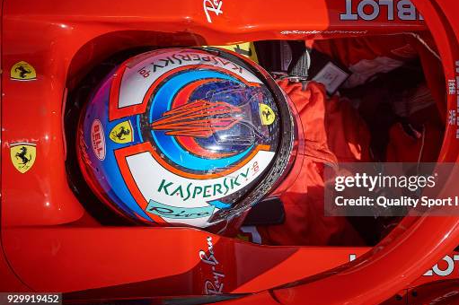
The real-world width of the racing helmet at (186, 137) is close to 0.24 m.
